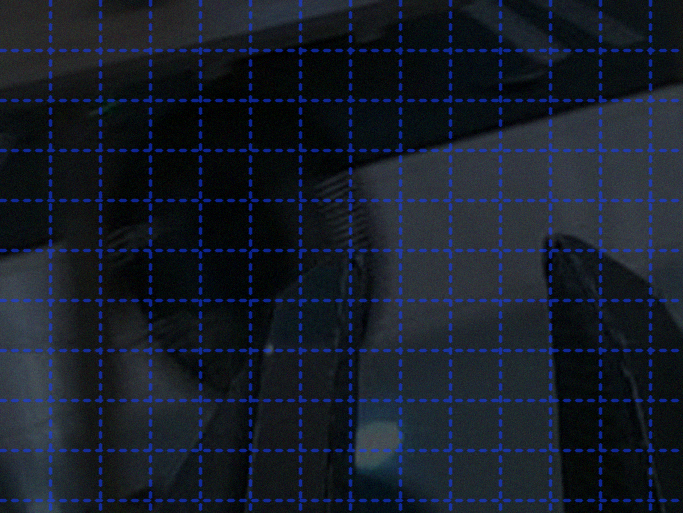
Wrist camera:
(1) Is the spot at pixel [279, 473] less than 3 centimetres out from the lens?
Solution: nope
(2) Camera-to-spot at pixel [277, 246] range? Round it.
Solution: 101 centimetres.
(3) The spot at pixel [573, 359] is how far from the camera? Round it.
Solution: 9 centimetres or so.
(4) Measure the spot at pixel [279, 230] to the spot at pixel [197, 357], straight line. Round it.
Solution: Roughly 14 centimetres.
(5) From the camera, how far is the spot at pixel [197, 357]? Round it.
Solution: 97 centimetres, roughly.
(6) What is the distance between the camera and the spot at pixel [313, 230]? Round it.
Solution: Approximately 102 centimetres.
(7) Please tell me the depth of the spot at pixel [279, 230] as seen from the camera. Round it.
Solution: Estimated at 102 centimetres.
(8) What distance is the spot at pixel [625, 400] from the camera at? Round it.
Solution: Somewhere near 8 centimetres.
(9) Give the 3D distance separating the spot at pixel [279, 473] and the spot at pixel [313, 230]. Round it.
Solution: Approximately 95 centimetres.
